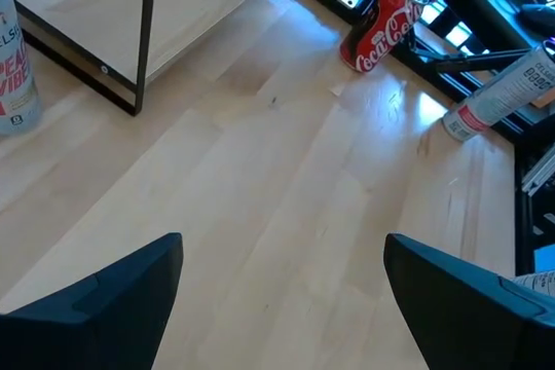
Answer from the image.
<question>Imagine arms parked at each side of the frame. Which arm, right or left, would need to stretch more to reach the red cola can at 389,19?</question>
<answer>Left</answer>
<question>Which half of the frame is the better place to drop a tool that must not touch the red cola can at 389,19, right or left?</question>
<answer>Left</answer>
